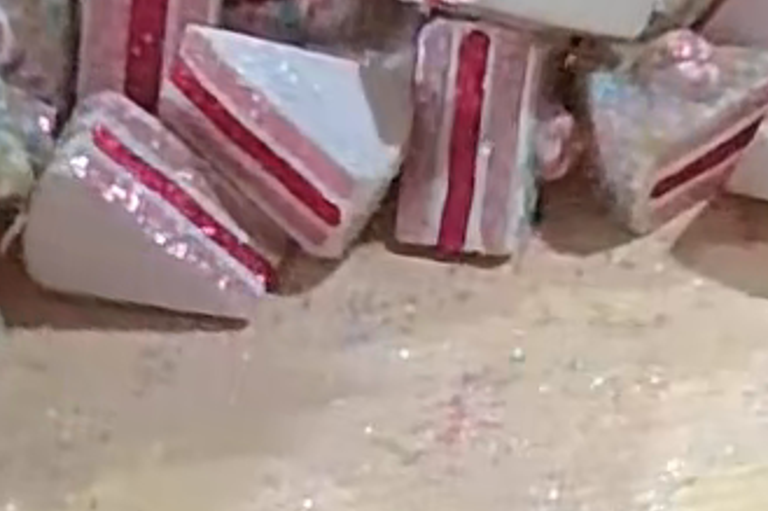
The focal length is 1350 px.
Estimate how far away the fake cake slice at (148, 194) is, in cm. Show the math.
Opposite edges: (42, 171), (266, 291)
Real span ≈ 9.3 cm
Apparent span = √((266 − 42)² + (291 − 171)²) = 254 px
Depth = focal length × real span / apparent span = 1350 × 9.3 / 254 = 49.4 cm
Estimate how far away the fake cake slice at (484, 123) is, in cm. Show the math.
Opposite edges: (489, 22), (459, 258)
Real span ≈ 9.3 cm
Apparent span = √((489 − 459)² + (258 − 22)²) = 238 px
Depth = focal length × real span / apparent span = 1350 × 9.3 / 238 = 52.8 cm
